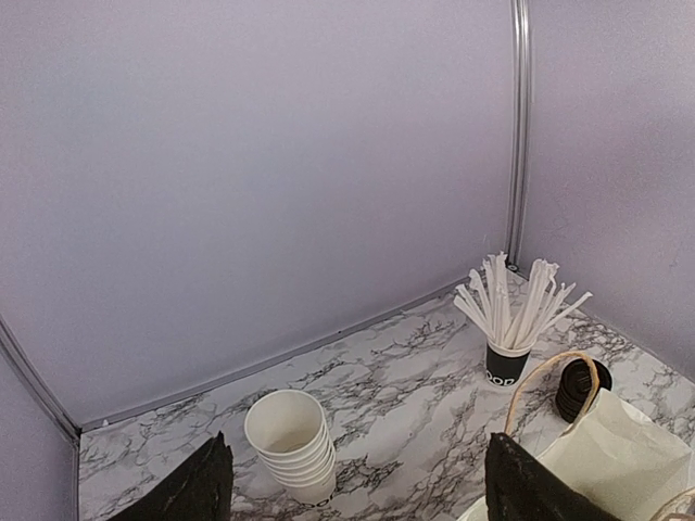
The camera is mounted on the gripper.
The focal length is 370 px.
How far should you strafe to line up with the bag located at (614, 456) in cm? From here, 24.7cm to the right.
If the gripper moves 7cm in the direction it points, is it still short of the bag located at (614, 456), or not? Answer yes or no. Yes.
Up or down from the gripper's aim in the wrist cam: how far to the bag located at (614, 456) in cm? A correction of 18.4cm down.
